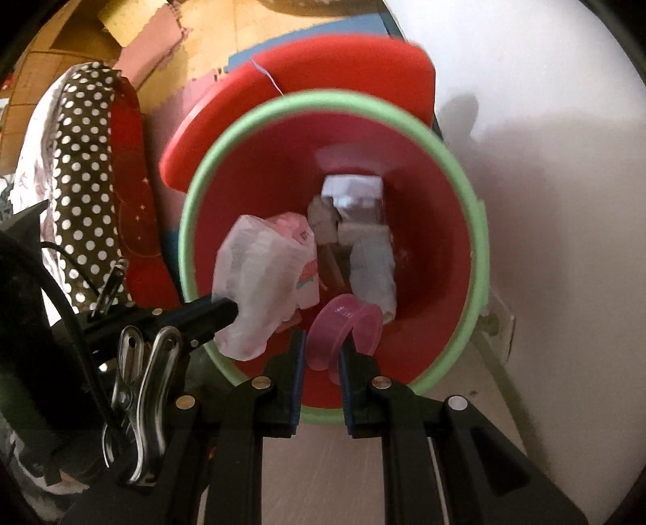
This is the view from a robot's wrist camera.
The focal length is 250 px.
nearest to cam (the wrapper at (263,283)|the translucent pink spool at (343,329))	the translucent pink spool
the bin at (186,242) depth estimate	20 centimetres
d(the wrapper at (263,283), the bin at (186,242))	10 centimetres
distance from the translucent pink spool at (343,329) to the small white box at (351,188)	21 centimetres
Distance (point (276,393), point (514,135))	30 centimetres
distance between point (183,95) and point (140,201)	45 centimetres
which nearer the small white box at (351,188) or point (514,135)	point (514,135)
